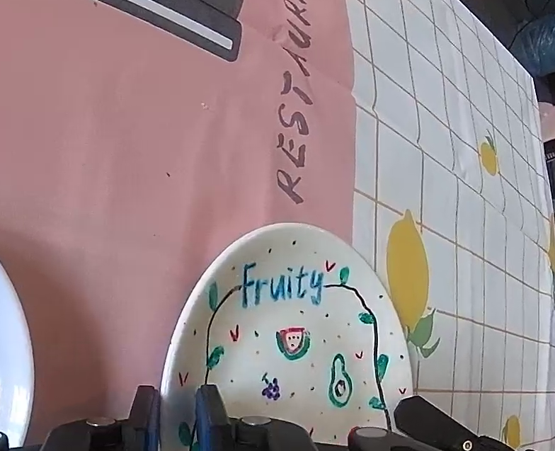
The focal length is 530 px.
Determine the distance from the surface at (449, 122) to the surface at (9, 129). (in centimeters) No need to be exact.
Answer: 31 cm.
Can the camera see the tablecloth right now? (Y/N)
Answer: Y.
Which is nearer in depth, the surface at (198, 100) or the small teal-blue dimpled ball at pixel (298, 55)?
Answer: I can't tell, because I don't see any small teal-blue dimpled ball.
